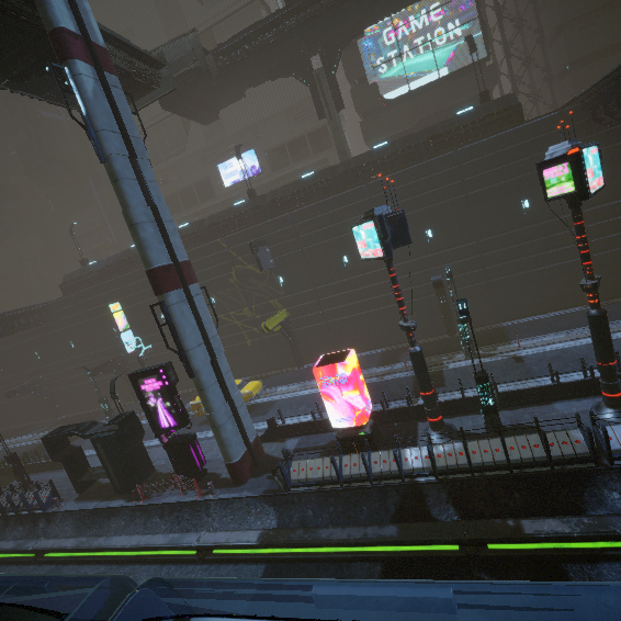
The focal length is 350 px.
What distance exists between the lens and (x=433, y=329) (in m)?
25.5

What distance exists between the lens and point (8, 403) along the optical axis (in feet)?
139

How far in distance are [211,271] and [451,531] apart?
81.4ft

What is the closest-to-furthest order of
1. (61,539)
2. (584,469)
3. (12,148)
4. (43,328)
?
(584,469) → (61,539) → (43,328) → (12,148)

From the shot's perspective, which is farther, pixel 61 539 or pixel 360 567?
pixel 61 539

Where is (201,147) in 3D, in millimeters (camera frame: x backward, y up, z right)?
(-42921, 19932, -13230)

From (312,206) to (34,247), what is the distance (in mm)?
51409

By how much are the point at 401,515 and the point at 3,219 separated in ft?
208

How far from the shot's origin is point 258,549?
13.3 m

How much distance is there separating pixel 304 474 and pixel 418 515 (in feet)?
15.2

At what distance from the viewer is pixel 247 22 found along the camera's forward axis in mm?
38066

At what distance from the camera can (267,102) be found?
128 ft

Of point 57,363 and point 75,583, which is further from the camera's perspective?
point 57,363

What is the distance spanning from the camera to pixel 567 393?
13.9 meters

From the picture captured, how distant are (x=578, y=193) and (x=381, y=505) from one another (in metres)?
12.1

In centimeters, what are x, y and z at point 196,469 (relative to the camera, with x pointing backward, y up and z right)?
(-1733, -765, -545)

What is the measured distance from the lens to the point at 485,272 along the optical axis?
2364cm

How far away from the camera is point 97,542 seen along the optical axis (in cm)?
1625

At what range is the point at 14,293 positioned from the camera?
194ft

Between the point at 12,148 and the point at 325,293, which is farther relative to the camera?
the point at 12,148

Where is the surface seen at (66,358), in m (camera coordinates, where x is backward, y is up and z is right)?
(-38.18, -5.00, -25.76)

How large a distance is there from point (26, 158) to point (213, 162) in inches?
1020

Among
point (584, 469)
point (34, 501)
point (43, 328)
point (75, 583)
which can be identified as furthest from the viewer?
point (43, 328)
